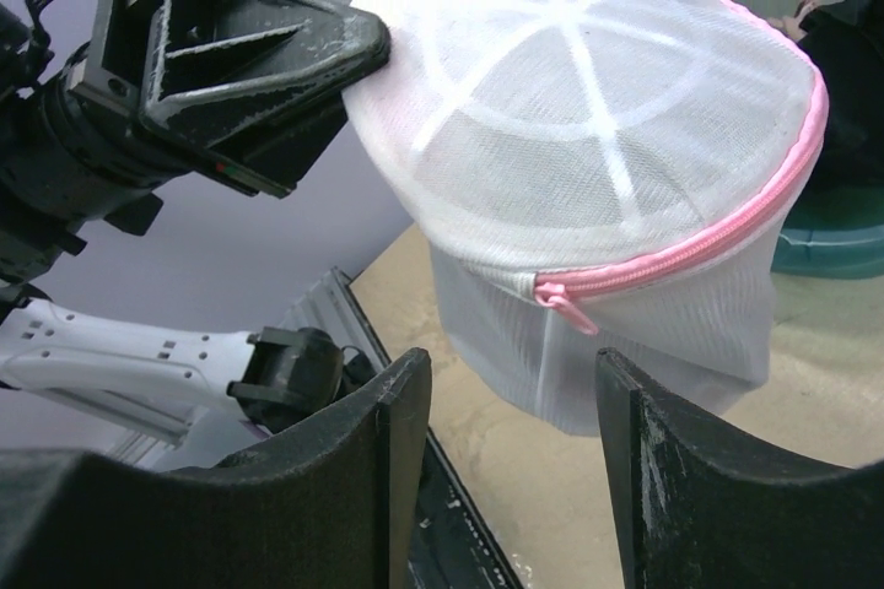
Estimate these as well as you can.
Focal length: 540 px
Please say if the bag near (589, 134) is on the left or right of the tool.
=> right
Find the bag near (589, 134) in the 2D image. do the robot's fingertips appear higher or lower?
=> lower
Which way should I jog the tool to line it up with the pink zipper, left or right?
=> right
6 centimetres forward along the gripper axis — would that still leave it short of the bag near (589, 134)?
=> no
